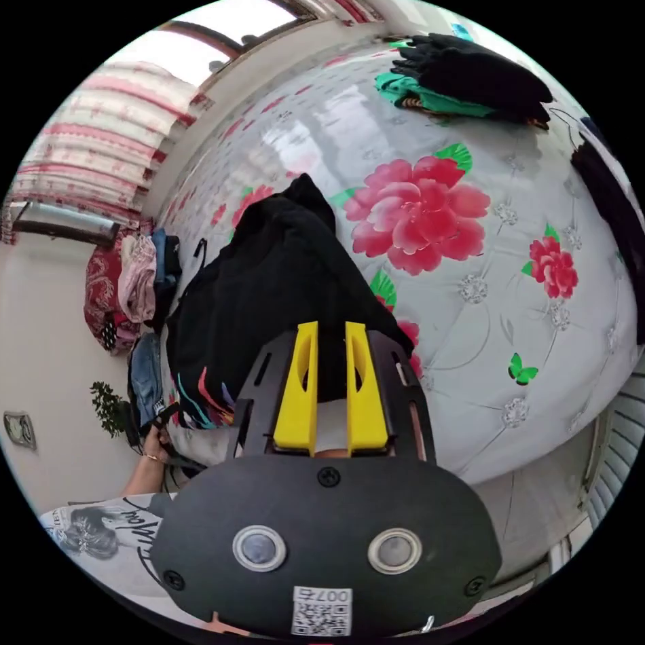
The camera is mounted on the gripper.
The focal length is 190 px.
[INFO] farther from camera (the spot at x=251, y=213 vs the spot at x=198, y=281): the spot at x=198, y=281
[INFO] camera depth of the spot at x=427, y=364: 199 millimeters
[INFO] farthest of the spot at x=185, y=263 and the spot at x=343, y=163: the spot at x=185, y=263
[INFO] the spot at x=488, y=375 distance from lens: 160 millimeters
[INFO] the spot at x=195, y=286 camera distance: 419 millimeters
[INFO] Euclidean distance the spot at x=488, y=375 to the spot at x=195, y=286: 589 millimeters
